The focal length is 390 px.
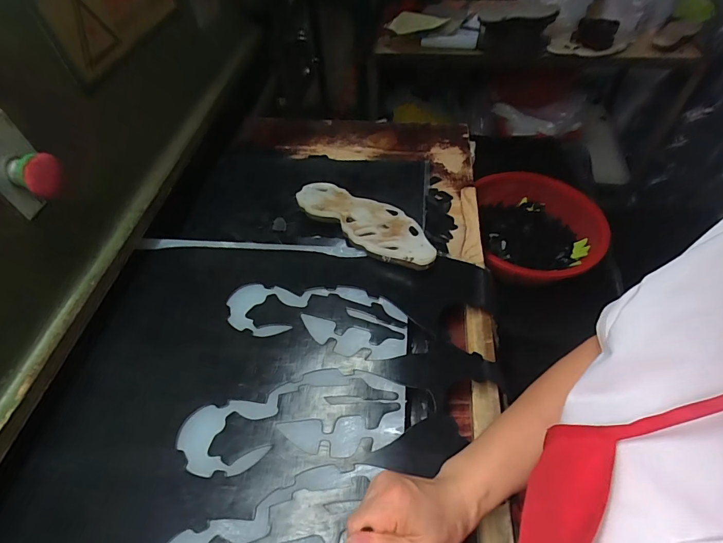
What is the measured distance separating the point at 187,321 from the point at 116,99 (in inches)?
11.62

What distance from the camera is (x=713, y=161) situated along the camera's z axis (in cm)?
149.0

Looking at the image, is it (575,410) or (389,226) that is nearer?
(575,410)

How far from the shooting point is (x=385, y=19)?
4.126ft

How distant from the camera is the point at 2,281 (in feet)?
1.23

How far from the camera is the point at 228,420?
425 mm

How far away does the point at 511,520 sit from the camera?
1.273ft

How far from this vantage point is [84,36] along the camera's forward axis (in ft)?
1.45

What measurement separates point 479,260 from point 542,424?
0.988 feet

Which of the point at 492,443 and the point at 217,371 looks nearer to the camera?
the point at 492,443

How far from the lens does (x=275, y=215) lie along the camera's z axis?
679 mm

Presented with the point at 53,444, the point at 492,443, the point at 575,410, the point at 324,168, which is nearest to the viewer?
the point at 575,410

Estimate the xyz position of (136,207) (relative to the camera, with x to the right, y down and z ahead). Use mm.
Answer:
(-308, -87, 528)

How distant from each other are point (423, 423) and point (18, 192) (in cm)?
47.4

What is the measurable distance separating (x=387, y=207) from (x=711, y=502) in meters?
0.49

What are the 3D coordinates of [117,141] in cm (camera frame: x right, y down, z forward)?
(-31.5, -16.8, 49.8)

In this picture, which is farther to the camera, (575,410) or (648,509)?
(575,410)

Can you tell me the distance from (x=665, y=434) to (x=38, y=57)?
61.9 centimetres

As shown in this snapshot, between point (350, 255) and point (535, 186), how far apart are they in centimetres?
88.5

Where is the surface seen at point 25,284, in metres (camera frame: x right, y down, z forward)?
(-0.344, 0.013, 0.395)

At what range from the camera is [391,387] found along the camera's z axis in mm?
441

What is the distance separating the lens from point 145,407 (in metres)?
0.43

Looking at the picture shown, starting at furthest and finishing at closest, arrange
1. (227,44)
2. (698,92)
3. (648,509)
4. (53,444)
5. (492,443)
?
(698,92) > (227,44) > (53,444) > (492,443) > (648,509)
